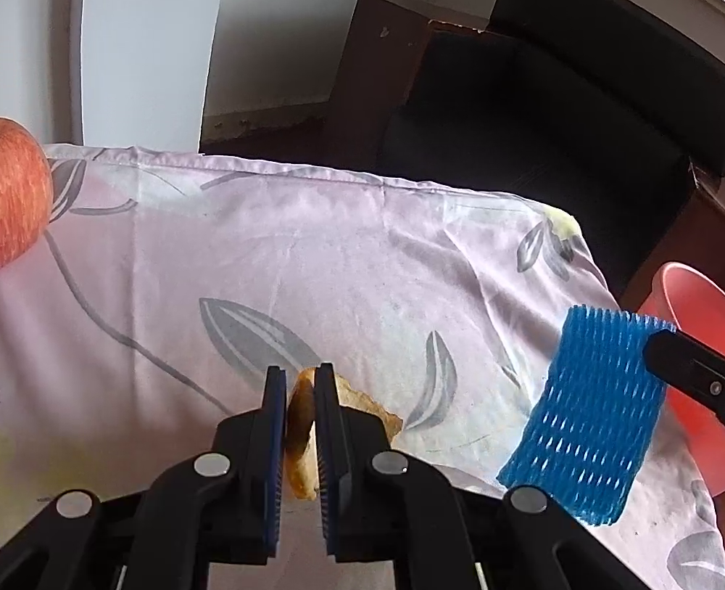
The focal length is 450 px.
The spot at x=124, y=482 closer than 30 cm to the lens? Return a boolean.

true

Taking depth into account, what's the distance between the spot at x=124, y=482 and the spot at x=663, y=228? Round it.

77 cm

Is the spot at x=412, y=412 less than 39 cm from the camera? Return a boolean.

true

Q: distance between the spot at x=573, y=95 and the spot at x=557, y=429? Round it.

110 cm

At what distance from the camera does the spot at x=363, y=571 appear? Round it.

15 cm

